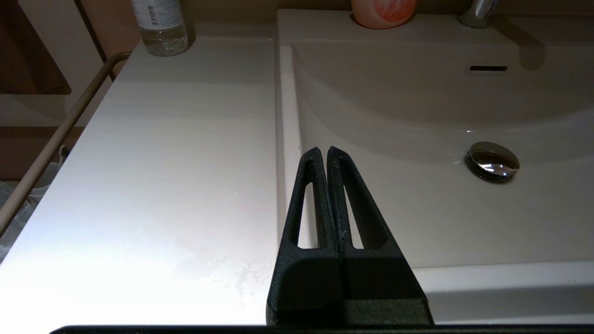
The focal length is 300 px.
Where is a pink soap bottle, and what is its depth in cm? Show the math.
Position in the image: (380, 14)
Edge pixels: (354, 14), (411, 14)
Size in the image = 411 - 354 = 57 px
Physical size ≈ 8.6 cm
Depth = focal length · physical size / size in the image = 300 · 8.6 / 57 = 45.3 cm
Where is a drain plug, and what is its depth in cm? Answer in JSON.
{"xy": [492, 161], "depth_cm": 42.6}
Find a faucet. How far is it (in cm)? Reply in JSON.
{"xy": [473, 17], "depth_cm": 45.6}
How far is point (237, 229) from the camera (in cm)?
28.0
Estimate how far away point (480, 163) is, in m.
0.425
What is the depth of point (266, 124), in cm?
37.9
